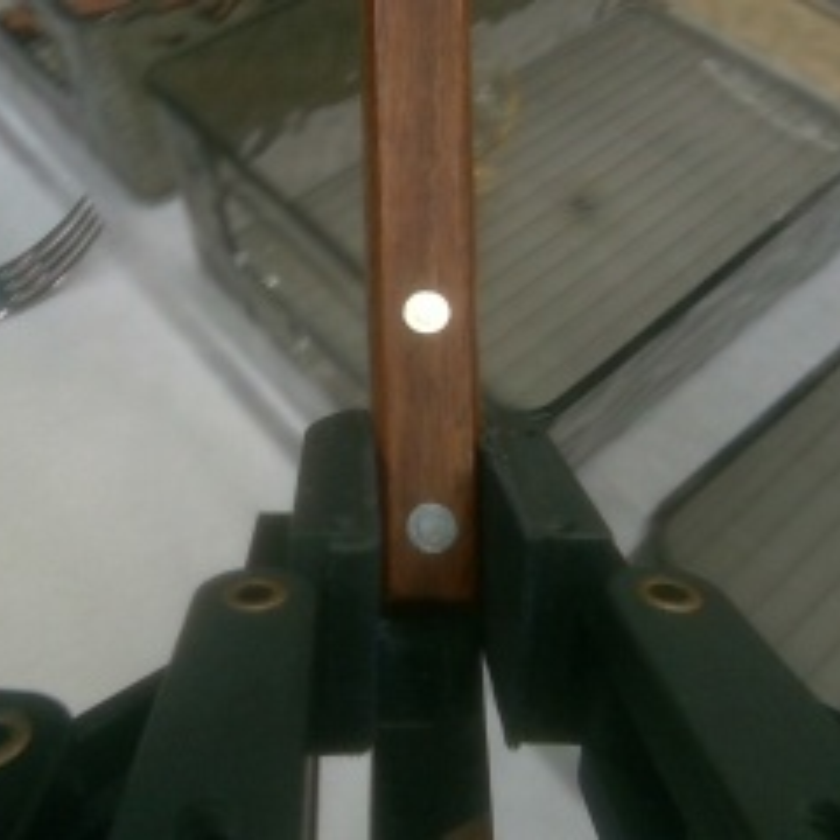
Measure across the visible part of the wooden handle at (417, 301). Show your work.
Real size ≈ 1.2 cm
Endpoints: (372, 302), (474, 300)
Size in the image = √((474 - 372)² + (302 - 300)²) = 102 px
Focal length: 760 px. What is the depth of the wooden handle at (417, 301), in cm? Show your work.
Distance from the camera = focal length · real size / size in the image = 760 · 1.2 / 102 = 8.9 cm
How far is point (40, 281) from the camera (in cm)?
27.2
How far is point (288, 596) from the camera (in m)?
0.068
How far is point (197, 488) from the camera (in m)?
0.235
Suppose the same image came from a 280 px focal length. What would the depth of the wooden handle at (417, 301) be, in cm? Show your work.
Distance from the camera = focal length · real size / size in the image = 280 · 1.2 / 102 = 3.3 cm
